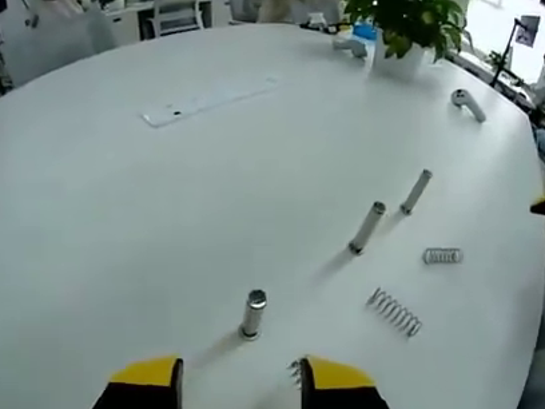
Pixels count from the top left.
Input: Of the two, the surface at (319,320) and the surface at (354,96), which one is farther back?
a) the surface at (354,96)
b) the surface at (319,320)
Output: a
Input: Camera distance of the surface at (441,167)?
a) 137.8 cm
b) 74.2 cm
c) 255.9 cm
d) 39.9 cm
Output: d
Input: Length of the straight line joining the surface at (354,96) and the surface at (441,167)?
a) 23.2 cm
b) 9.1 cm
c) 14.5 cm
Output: a
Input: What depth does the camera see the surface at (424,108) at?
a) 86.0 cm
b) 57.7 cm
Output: b
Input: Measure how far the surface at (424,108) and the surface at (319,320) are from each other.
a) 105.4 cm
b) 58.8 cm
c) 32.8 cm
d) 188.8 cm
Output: b
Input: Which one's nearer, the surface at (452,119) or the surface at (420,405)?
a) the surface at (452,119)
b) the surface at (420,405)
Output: b
